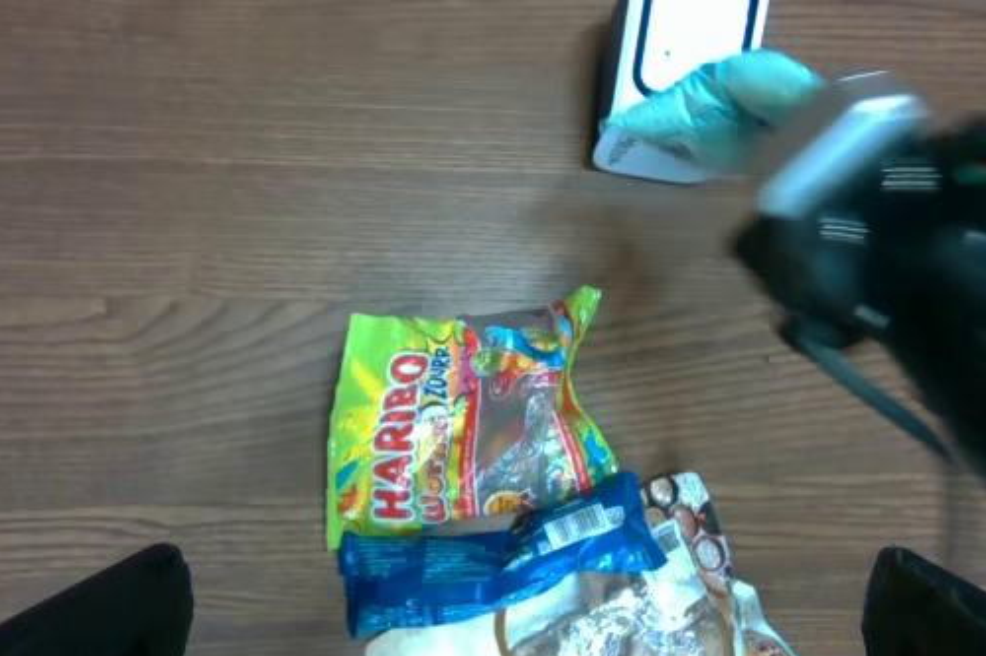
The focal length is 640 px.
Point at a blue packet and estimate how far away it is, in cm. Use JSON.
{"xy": [422, 580], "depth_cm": 36.0}
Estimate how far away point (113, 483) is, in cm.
36.7
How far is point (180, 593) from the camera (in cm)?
9.0
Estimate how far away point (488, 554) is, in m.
0.38
